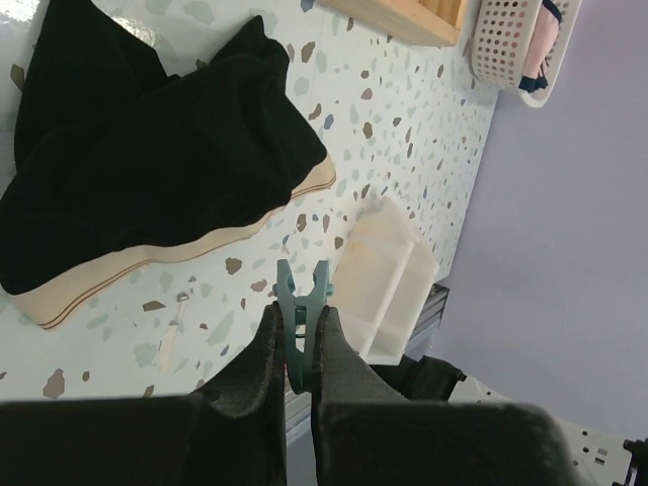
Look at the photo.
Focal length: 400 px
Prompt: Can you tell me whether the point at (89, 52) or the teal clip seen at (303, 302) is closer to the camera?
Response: Looks like the teal clip seen at (303, 302).

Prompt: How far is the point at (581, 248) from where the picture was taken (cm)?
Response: The point at (581, 248) sits about 70.4 cm away.

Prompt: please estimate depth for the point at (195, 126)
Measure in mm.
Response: The point at (195, 126) sits about 178 mm away.

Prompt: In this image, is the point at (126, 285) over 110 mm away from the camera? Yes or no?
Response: Yes.

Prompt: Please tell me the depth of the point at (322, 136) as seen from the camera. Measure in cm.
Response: Roughly 37.3 cm.

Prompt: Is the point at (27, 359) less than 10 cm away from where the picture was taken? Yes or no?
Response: No.

